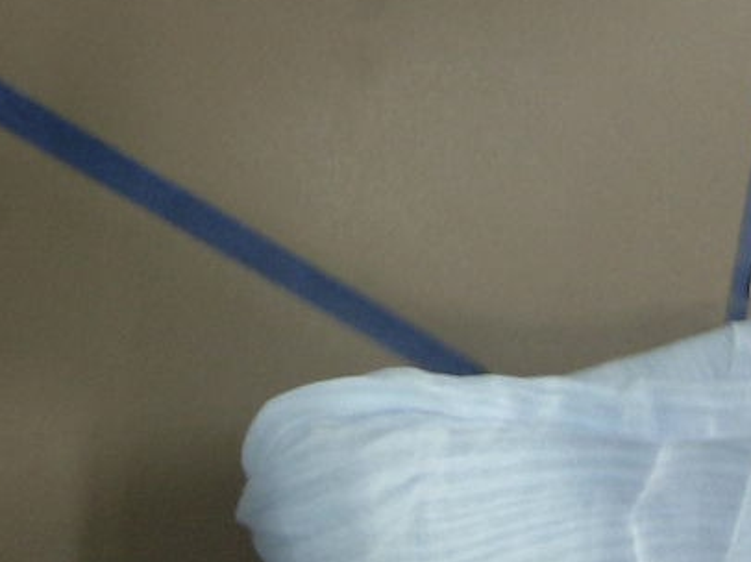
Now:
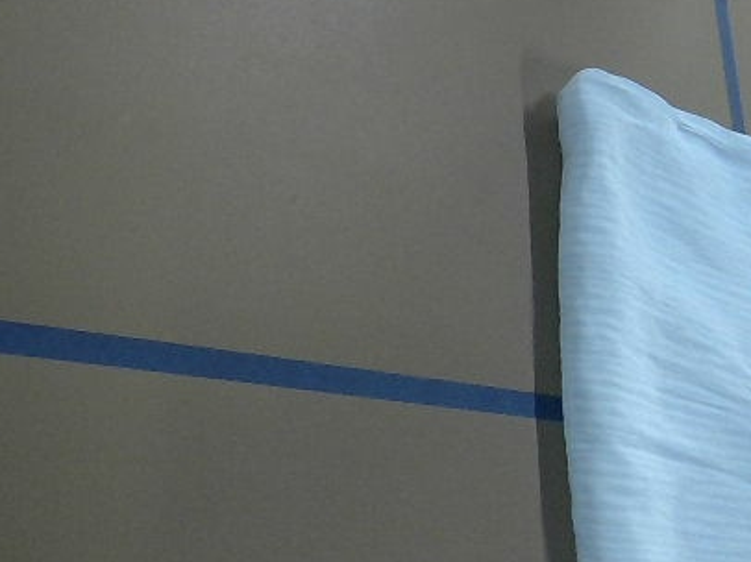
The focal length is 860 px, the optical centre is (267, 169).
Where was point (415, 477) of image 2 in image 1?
[100, 305]
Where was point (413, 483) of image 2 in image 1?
[93, 311]
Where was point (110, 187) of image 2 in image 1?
out of view
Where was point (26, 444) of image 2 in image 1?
out of view
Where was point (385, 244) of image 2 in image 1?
[192, 9]
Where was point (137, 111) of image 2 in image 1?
out of view
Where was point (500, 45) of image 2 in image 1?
out of view
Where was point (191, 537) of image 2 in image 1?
out of view
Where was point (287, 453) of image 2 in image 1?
out of view
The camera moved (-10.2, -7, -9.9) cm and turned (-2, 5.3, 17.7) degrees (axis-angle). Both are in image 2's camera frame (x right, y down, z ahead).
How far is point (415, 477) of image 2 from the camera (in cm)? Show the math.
In image 1: (100, 305)
Lens distortion: small
Without the rotation = (100, 305) rotated by (2, -5.3, -17.7) degrees = (64, 334)
Disparity in x = 64 − 415 = -351 px
Pixels from centre = 64 − 267 = -203 px
Depth = (focal length × move right − pixels from centre × move ahead) ÷ disparity = (860 × (-10.2) − (-203) × (-9.9)) ÷ (-351) = (-8772 − 2009.7) ÷ (-351) = -10781.7 ÷ (-351) = 30.7 cm
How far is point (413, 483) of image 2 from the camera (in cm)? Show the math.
In image 1: (93, 311)
Lens distortion: small
Without the rotation = (93, 311) rotated by (2, -5.3, -17.7) degrees = (59, 342)
Disparity in x = 59 − 413 = -354 px
Pixels from centre = 59 − 267 = -208 px
Depth = (focal length × move right − pixels from centre × move ahead) ÷ disparity = (860 × (-10.2) − (-208) × (-9.9)) ÷ (-354) = (-8772 − 2059.2) ÷ (-354) = -10831.2 ÷ (-354) = 30.6 cm
